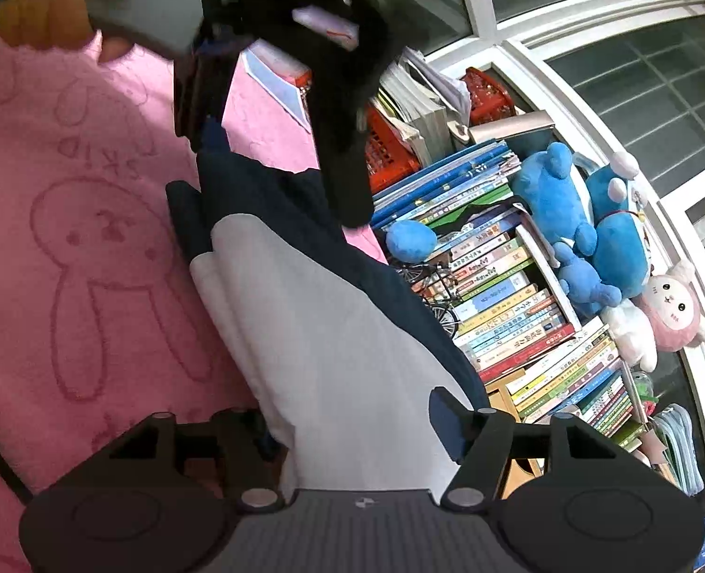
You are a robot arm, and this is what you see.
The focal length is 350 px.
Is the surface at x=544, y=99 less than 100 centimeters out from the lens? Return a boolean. true
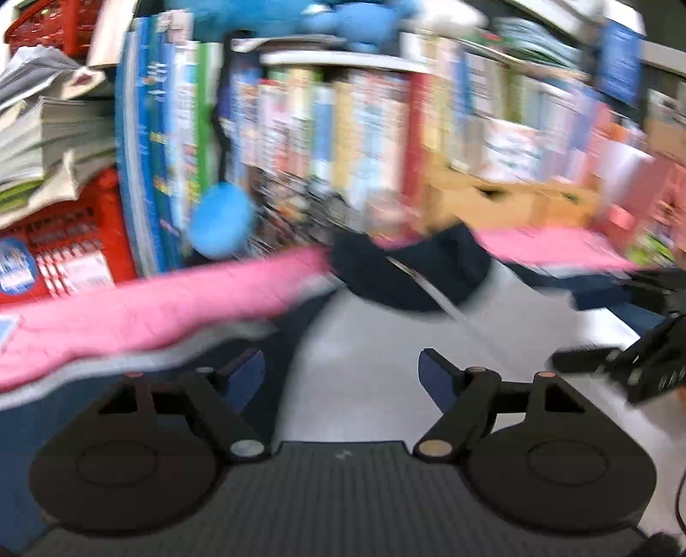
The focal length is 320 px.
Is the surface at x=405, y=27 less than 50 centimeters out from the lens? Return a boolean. true
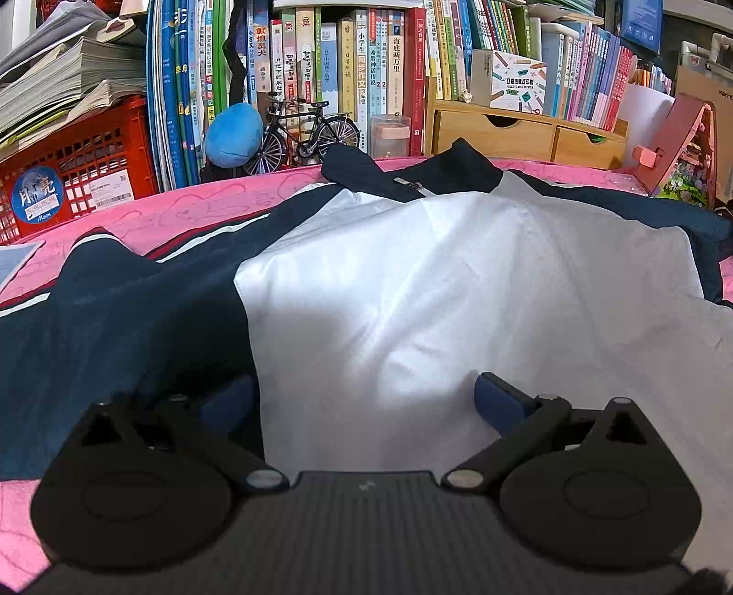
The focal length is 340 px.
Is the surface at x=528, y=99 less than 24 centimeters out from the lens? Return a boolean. false
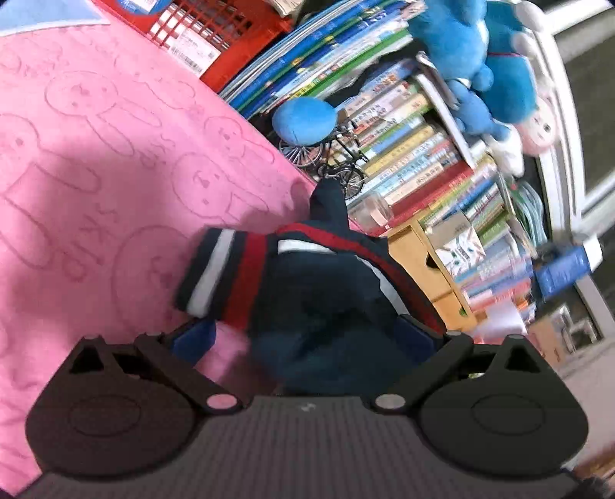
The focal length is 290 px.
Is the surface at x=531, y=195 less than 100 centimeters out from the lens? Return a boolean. true
